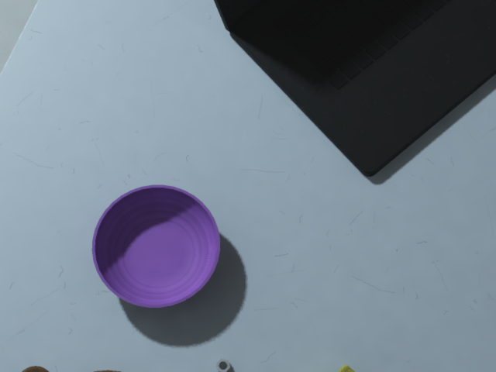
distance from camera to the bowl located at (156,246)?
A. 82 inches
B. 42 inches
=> B.
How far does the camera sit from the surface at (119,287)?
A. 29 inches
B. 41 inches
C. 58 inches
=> B.
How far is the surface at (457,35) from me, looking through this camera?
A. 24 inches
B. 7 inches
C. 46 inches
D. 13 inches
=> C.
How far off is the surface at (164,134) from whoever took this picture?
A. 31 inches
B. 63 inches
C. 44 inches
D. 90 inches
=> C.
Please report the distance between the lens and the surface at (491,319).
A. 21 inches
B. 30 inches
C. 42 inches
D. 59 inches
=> C.
